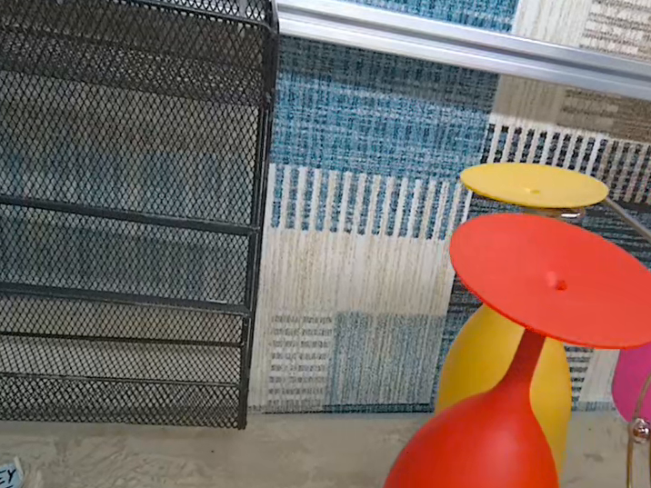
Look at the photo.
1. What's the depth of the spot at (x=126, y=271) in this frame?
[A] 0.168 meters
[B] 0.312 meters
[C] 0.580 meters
C
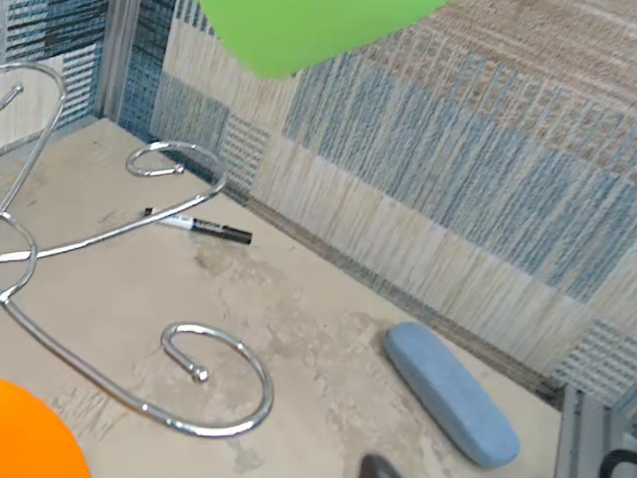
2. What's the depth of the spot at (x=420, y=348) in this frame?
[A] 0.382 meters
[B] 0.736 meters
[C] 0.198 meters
B
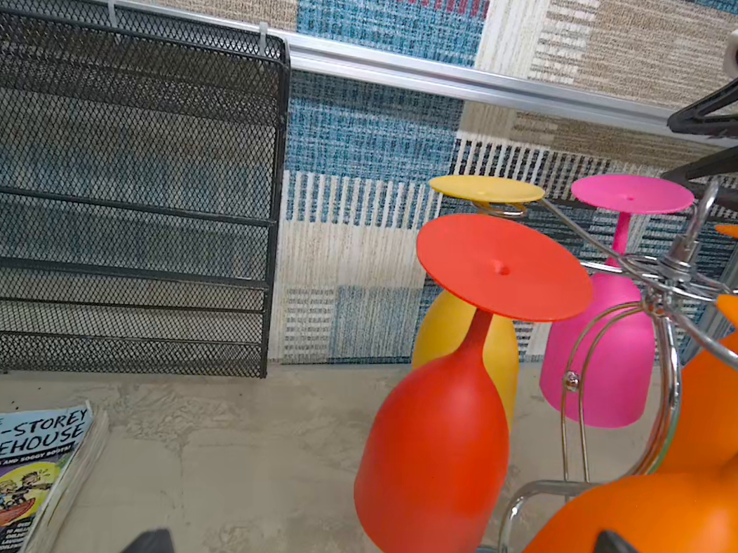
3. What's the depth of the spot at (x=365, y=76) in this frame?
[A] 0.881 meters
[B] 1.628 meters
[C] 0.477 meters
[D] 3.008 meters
C
